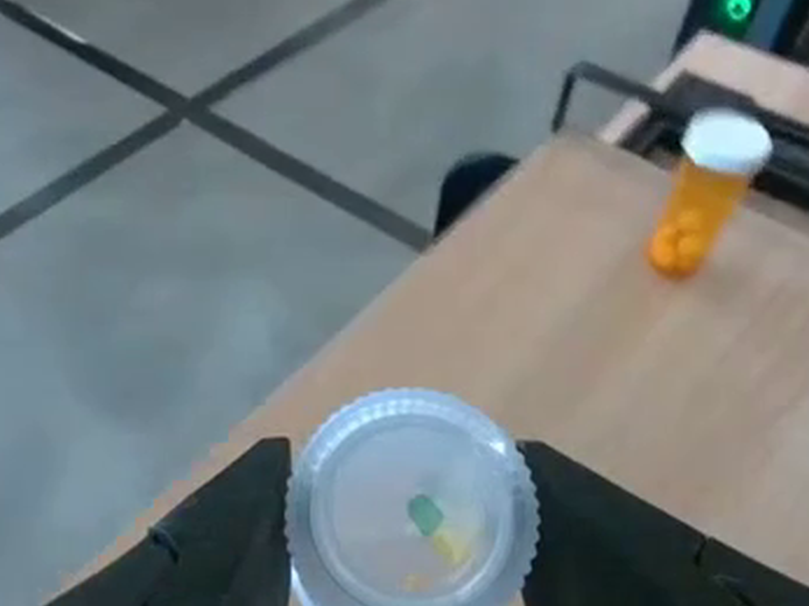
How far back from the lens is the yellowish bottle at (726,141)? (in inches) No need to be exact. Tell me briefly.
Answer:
I'd estimate 10 in.
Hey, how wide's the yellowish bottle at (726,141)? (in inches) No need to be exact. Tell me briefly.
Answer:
About 1 in, judging by the image.
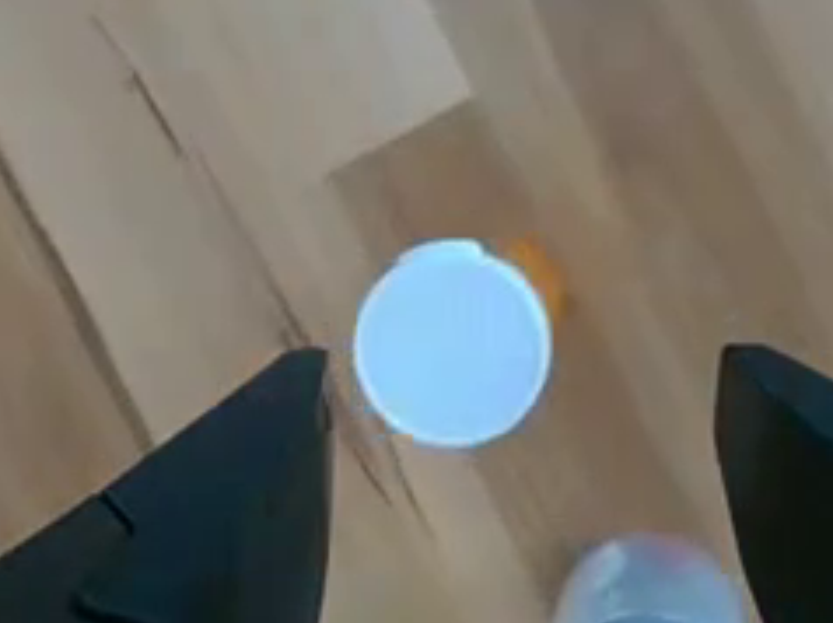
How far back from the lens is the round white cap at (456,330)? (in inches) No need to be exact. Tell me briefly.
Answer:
I'd estimate 6 in.
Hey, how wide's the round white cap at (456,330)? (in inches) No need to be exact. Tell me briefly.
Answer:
About 1 in, judging by the image.
